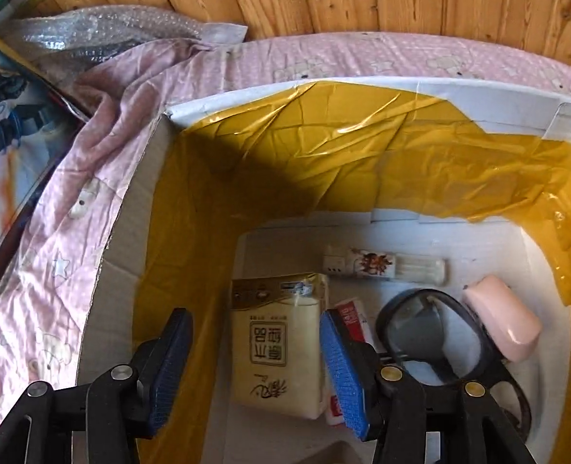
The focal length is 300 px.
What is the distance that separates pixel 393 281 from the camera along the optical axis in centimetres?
18.4

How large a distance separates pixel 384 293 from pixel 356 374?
11.2cm

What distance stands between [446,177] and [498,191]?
4.3 centimetres

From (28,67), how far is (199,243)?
382 millimetres

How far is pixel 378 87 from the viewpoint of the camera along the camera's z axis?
0.104 metres

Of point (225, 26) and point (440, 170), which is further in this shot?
point (225, 26)

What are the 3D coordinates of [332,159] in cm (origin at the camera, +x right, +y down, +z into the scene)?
(2.4, -3.6, 14.4)

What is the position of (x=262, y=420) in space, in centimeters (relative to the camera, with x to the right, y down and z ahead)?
(-1.2, 11.7, 15.9)

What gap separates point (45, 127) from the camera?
261mm

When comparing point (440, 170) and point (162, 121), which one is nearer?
point (162, 121)

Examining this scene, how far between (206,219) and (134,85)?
0.989ft

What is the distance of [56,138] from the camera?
0.270 meters

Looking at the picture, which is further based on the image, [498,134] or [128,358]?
[498,134]

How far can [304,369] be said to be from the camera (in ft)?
0.434

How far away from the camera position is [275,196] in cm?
17.7

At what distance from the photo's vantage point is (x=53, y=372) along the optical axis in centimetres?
19.3

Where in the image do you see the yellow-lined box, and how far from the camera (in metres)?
[359,145], 0.133 metres

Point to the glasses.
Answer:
[442, 338]

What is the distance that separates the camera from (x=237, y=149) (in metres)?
0.139
